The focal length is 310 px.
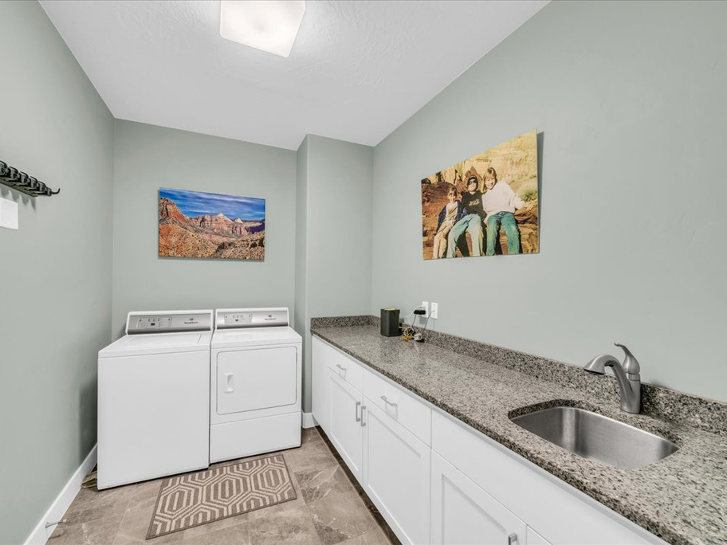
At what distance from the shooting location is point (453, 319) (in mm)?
2057

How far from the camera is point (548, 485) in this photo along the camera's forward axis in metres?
0.82

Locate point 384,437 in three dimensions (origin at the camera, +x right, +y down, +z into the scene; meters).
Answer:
(0.10, 0.84, 1.60)

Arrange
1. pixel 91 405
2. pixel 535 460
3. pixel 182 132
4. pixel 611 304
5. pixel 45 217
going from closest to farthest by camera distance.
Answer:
1. pixel 535 460
2. pixel 611 304
3. pixel 45 217
4. pixel 91 405
5. pixel 182 132

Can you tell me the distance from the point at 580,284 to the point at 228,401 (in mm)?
2270

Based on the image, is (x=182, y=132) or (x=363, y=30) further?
(x=182, y=132)

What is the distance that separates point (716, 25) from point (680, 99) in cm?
20

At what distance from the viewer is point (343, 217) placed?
295cm

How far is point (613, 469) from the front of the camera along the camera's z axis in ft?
2.52

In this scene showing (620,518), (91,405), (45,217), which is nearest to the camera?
(620,518)

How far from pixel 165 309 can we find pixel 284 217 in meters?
1.34

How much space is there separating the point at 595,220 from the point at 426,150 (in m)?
1.33

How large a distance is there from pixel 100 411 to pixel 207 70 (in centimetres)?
222

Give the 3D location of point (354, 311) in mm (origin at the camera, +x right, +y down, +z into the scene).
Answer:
(-95, 376, 2999)

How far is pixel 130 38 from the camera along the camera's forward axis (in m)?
1.67

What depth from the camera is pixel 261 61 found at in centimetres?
187

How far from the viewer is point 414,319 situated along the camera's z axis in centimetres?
239

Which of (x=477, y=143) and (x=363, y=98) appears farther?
(x=363, y=98)

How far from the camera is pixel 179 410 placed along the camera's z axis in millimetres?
2070

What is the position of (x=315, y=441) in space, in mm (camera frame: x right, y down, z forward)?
(-405, 1393, 2582)

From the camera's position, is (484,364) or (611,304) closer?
(611,304)

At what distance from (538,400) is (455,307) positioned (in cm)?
88

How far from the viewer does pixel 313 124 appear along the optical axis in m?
2.65
